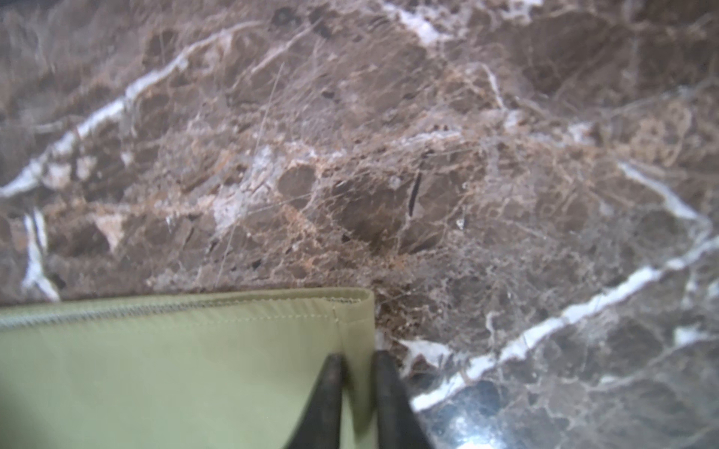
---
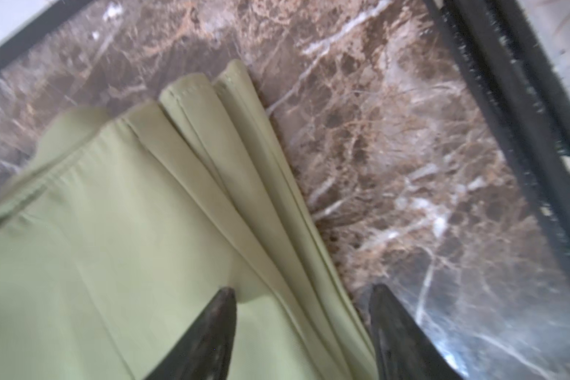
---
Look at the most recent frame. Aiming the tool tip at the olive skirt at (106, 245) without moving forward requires 8.4 cm left and 1.0 cm up.
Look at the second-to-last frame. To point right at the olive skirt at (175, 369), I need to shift 7.5 cm left and 1.0 cm down.
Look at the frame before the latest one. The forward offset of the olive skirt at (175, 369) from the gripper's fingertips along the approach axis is 0.6 cm.
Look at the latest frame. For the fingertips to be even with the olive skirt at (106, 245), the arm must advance 1.7 cm.
